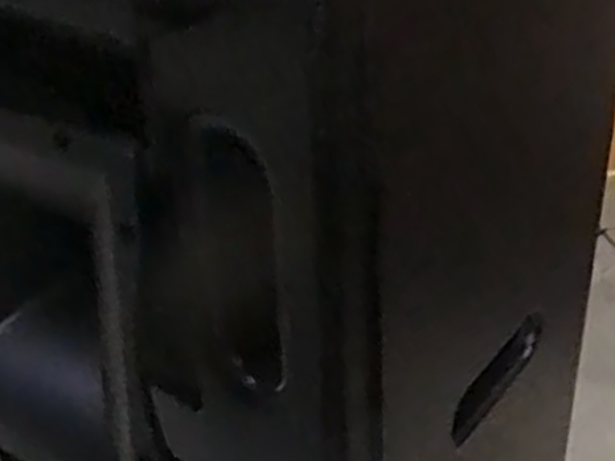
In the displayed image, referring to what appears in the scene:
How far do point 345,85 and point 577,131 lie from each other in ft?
0.722

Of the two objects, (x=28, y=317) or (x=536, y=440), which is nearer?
(x=28, y=317)

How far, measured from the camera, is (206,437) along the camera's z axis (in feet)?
1.358

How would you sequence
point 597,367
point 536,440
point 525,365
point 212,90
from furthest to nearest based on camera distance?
point 597,367 → point 536,440 → point 525,365 → point 212,90

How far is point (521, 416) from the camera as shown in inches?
20.53

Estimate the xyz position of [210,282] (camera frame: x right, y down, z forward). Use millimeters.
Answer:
(-42, 22, 376)

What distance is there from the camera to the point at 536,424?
550mm

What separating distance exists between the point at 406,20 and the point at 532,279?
0.795ft

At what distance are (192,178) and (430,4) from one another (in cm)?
12.5

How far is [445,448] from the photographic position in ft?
1.412

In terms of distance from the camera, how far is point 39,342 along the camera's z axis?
443 mm

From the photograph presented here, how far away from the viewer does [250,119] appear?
30.7 centimetres

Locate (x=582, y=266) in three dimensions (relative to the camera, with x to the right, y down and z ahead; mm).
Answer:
(173, 23, 525)

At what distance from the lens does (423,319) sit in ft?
1.258

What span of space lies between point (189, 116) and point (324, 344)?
103 mm

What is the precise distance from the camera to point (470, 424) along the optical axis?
454 millimetres

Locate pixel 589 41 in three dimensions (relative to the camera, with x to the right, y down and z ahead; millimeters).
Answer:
(144, -97, 419)

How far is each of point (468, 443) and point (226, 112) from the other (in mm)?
243

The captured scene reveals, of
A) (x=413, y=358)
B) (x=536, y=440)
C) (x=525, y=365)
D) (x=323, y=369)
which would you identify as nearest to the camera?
(x=323, y=369)

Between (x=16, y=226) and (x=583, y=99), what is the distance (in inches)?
11.71

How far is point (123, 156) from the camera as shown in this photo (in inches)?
13.78

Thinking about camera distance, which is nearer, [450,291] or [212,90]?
[212,90]

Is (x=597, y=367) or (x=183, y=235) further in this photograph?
(x=597, y=367)
